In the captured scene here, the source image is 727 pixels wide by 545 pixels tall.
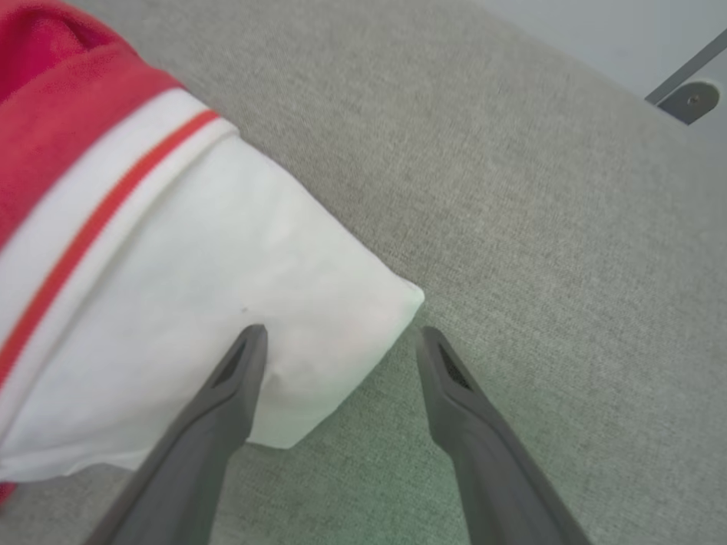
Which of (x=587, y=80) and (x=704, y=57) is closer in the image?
(x=587, y=80)

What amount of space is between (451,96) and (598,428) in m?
0.154

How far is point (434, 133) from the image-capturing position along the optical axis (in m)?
0.170

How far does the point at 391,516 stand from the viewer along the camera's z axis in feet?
0.410

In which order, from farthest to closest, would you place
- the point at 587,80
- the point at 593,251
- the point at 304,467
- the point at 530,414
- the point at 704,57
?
1. the point at 704,57
2. the point at 587,80
3. the point at 593,251
4. the point at 530,414
5. the point at 304,467

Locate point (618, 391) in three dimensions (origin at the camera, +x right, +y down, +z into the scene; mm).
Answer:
(102, 48, 158)

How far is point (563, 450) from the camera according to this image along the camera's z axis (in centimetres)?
14.5

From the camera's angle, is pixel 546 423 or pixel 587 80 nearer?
pixel 546 423

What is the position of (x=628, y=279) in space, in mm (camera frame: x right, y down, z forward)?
(117, 3, 175)

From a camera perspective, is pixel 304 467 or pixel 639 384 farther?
pixel 639 384

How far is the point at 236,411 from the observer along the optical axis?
0.078 m

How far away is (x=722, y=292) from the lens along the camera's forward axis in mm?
191

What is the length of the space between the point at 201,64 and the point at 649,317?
0.221 metres

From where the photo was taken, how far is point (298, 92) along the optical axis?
0.521 ft

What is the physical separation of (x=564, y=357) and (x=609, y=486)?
5.0cm

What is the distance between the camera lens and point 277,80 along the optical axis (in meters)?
0.158

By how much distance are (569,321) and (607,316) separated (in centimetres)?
2.0

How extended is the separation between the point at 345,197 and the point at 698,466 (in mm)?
182

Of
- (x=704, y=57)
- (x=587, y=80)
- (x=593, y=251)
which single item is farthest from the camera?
(x=704, y=57)

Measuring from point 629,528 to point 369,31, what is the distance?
0.237m

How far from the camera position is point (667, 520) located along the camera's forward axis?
0.494 feet

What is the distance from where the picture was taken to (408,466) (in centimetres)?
13.0

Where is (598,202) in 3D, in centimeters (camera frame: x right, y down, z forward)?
(11.0, -3.3, 18.4)
